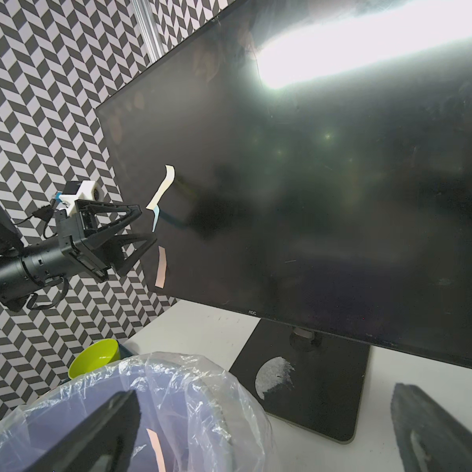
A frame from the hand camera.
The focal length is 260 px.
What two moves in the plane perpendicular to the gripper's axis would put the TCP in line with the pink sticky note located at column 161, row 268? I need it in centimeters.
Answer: Left 15 centimeters / down 18 centimeters
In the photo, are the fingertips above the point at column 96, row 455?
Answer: Yes
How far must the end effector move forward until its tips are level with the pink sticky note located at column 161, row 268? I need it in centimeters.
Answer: 37 centimeters
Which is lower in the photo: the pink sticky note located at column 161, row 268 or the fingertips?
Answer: The fingertips
